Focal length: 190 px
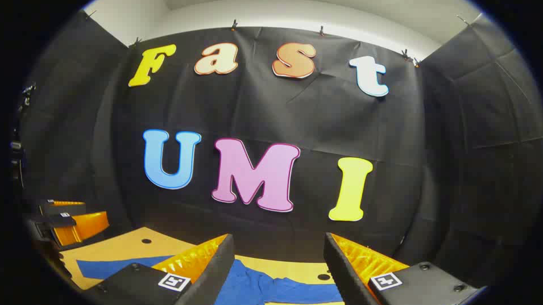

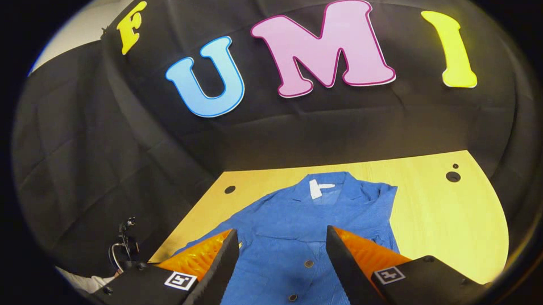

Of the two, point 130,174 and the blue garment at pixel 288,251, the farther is point 130,174.
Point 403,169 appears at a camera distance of 20 inches.
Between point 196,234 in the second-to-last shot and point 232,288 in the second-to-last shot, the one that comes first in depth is point 232,288 in the second-to-last shot.
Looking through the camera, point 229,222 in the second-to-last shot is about 30 inches away.
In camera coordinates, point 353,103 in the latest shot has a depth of 20 inches.
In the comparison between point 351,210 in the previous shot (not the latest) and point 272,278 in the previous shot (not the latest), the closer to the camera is point 272,278 in the previous shot (not the latest).
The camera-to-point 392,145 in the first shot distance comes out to 28 inches.
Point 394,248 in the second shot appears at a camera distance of 11 inches.
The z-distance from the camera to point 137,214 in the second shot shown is 30 inches.
